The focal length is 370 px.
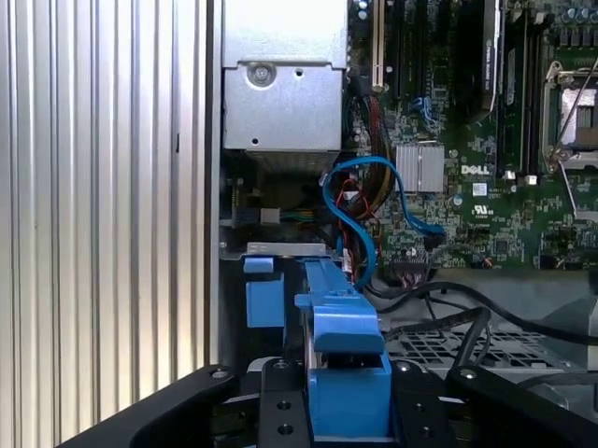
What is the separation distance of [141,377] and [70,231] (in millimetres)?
158

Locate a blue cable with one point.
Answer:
[366,161]

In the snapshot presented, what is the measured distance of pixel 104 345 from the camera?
1.178 feet

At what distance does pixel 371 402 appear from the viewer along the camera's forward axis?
101 mm

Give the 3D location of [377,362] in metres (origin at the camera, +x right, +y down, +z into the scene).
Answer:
(0.024, 0.040, 0.111)

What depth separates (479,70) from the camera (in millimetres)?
274

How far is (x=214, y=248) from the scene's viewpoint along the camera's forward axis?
0.643 feet

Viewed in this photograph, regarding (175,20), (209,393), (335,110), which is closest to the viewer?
(209,393)

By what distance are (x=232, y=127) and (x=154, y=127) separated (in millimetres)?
196

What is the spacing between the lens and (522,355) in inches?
11.65

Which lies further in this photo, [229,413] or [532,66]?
[532,66]

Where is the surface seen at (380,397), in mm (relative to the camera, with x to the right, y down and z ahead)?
(23, 46, 101)

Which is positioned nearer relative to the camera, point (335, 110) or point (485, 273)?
point (335, 110)

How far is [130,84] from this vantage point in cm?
35.2

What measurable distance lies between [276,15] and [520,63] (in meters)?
0.248

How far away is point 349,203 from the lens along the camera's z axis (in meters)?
0.294

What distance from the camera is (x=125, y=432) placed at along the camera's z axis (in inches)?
3.15

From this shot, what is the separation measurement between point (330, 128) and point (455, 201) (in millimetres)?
191
